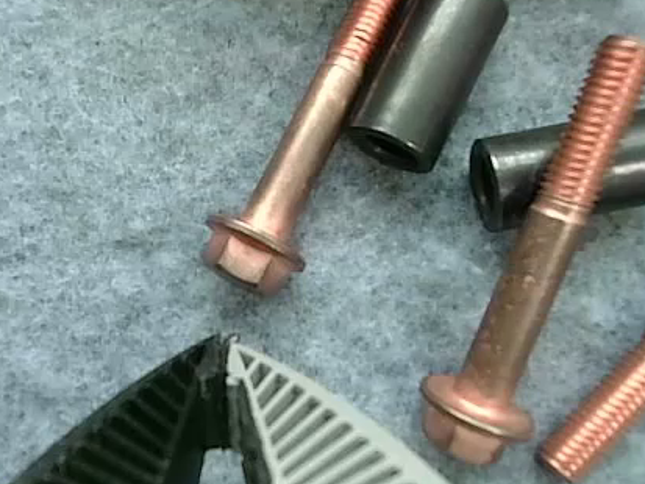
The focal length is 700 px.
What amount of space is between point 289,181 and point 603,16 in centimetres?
7.2

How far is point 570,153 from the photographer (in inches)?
4.68

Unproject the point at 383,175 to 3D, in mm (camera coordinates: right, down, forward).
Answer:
(12, -13, 143)

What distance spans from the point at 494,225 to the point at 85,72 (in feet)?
0.290

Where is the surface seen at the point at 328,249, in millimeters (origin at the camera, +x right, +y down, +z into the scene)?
(1, 1, 141)

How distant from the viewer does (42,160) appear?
0.468ft

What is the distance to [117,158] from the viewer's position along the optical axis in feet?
0.469

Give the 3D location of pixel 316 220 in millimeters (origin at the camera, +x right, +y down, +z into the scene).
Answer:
(-1, -4, 142)

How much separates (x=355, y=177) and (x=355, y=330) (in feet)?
0.101

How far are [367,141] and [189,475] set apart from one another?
0.231 feet

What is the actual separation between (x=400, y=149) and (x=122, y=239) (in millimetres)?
58

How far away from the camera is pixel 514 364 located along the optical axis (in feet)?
0.406

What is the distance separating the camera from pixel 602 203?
0.425ft

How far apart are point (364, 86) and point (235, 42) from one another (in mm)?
29

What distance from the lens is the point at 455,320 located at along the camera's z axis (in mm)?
140

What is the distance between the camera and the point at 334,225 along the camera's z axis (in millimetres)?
142

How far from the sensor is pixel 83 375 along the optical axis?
5.42 inches

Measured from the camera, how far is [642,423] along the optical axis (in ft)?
0.454
